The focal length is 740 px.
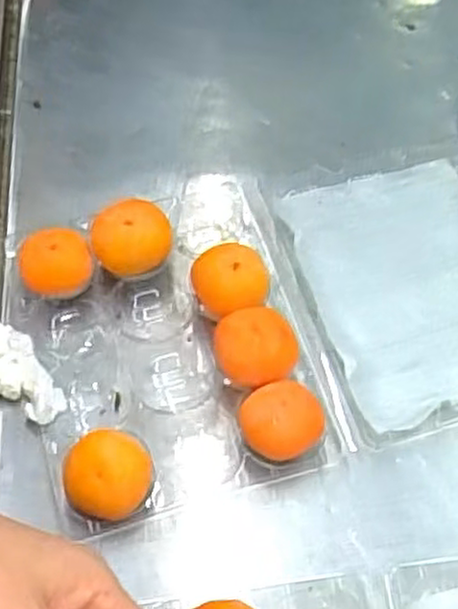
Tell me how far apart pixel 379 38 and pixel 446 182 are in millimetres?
182

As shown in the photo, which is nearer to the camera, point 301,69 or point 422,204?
point 422,204

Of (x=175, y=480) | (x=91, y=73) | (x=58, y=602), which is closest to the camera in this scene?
(x=58, y=602)

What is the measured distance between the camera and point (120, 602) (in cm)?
29.4

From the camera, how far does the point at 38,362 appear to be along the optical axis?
475 millimetres

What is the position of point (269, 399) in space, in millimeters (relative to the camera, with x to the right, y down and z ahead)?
(24, 56, 432)

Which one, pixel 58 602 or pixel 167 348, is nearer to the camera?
pixel 58 602

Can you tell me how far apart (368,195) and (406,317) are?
109mm

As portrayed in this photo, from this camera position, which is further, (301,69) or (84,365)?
(301,69)

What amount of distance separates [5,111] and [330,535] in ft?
1.389

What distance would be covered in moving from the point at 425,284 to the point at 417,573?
0.209 m

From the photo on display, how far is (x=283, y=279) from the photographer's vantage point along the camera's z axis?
1.747ft

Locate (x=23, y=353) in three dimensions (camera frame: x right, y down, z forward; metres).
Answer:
(-0.134, 0.032, 0.488)

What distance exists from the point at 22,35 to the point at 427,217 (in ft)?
1.293

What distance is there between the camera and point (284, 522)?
443 millimetres

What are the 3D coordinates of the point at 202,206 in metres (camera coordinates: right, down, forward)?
(-0.020, -0.073, 0.556)

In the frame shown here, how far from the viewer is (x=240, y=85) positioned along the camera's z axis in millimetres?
631

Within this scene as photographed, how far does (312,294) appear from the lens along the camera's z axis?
0.506 meters

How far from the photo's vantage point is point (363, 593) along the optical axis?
1.333ft

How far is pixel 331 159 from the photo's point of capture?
1.854 ft

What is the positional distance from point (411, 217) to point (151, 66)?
26.1 centimetres

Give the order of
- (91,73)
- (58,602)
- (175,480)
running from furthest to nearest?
1. (91,73)
2. (175,480)
3. (58,602)

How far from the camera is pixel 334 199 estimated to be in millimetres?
556
